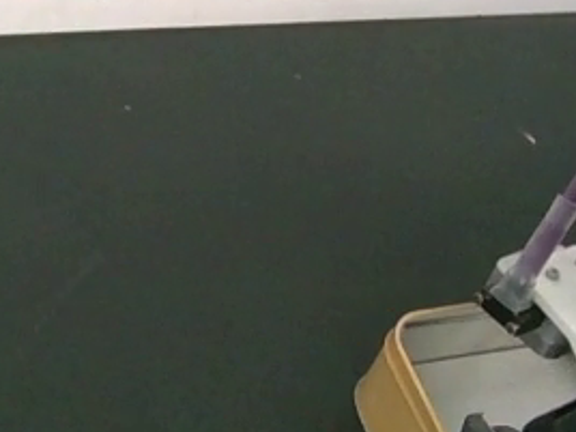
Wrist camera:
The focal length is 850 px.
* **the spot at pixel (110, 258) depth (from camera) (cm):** 46
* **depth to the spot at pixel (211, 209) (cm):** 51
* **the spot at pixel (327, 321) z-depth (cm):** 48
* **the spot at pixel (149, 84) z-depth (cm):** 58
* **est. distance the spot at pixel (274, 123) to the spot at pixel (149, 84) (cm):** 9
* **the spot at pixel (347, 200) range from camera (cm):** 55
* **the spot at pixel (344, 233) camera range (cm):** 53
